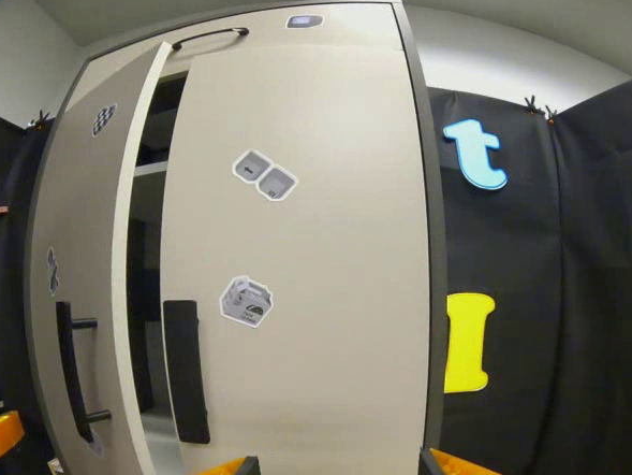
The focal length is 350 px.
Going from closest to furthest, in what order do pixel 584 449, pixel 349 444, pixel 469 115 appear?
pixel 349 444, pixel 584 449, pixel 469 115

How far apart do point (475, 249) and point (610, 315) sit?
0.478 meters

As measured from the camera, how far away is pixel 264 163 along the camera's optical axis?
341 mm

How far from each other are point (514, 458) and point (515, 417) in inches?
7.35

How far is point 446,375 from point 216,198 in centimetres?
86.5

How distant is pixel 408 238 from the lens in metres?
0.321

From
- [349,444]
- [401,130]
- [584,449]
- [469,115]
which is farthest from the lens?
[469,115]

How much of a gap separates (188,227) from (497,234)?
0.925 metres

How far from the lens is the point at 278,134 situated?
0.348m

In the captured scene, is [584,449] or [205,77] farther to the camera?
[584,449]

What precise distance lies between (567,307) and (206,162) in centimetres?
110.8

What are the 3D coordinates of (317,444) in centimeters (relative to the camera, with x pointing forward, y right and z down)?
(28.5, -0.1, 23.1)

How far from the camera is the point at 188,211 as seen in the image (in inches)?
13.18

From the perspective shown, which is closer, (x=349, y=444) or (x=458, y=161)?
(x=349, y=444)

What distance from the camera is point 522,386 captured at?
84.6 centimetres

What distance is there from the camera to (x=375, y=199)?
12.98 inches

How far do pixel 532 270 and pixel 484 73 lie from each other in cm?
100.6

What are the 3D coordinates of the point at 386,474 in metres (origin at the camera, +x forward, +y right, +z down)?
(0.274, 0.074, 0.277)

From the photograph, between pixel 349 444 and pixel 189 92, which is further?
pixel 189 92

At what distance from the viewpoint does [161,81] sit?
41.5cm

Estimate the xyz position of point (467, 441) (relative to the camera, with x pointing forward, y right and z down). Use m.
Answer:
(0.808, 0.471, 0.690)

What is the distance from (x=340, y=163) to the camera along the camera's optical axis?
33.8cm

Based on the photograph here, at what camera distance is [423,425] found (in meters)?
0.284
